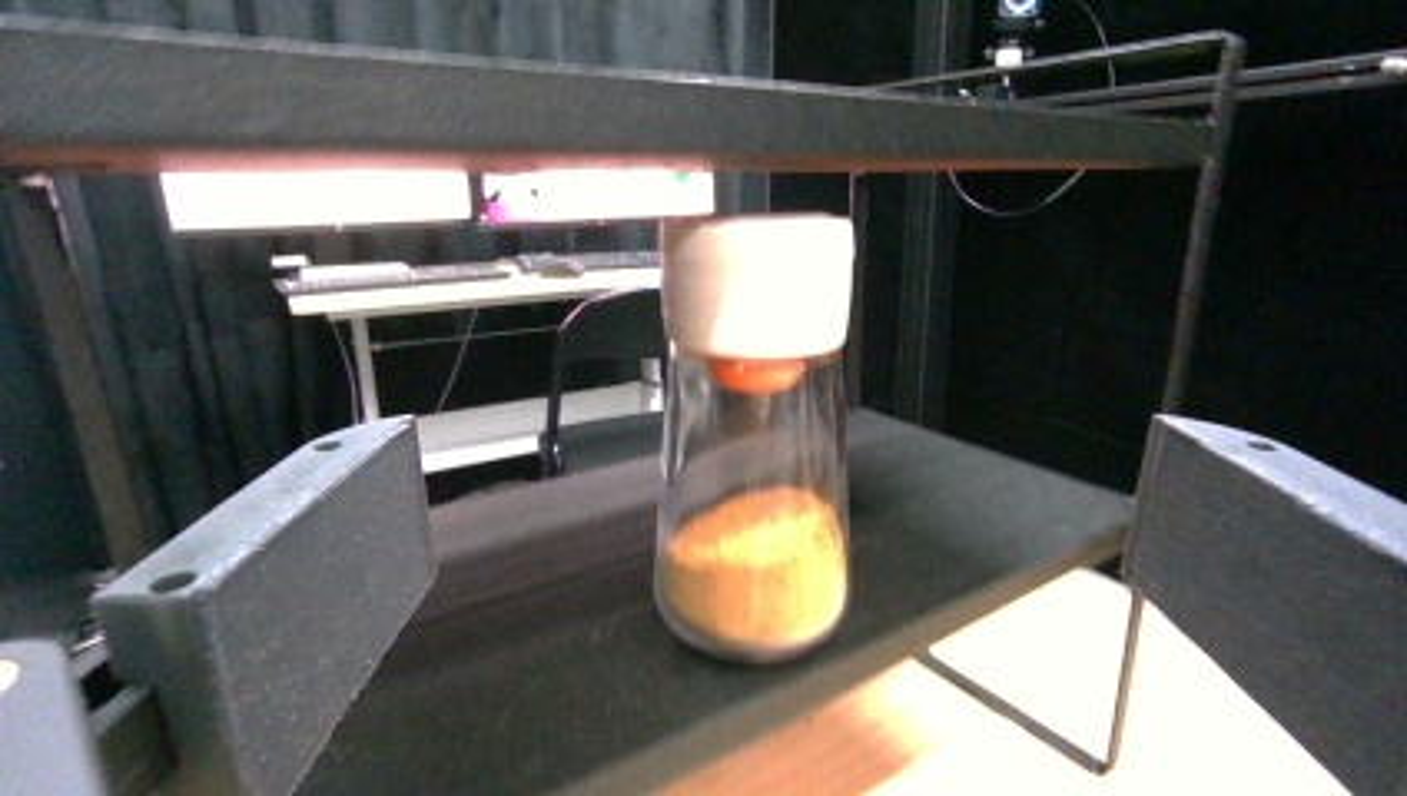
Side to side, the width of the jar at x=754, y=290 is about 56 millimetres.
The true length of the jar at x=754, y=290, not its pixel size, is 139 millimetres.
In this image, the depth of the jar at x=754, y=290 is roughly 200 millimetres.
